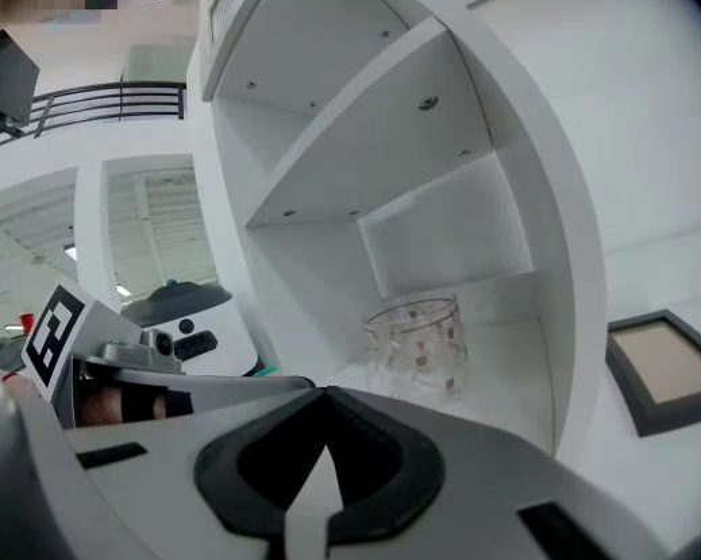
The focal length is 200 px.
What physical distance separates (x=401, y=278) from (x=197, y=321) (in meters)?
0.691

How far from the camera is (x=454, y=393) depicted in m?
0.172

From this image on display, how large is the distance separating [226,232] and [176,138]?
1.327 meters

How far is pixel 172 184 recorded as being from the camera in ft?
5.471

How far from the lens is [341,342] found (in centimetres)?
30.3

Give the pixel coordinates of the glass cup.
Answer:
(420, 338)

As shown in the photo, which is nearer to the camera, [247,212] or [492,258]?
[247,212]

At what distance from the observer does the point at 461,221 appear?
298mm

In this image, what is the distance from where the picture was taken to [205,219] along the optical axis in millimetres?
1283

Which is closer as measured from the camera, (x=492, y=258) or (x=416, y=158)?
(x=416, y=158)

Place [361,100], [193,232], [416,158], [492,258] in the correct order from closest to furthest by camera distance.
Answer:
1. [361,100]
2. [416,158]
3. [492,258]
4. [193,232]

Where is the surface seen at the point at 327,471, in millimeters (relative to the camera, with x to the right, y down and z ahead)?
(-15, 158, 129)

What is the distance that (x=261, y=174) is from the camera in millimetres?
259

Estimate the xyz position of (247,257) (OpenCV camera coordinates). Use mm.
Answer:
(-128, -30, 236)

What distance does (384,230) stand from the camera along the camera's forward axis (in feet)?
1.291

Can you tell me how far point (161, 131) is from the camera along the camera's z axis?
1116mm

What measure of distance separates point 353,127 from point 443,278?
0.917 ft

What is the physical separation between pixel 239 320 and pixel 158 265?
11.824 feet
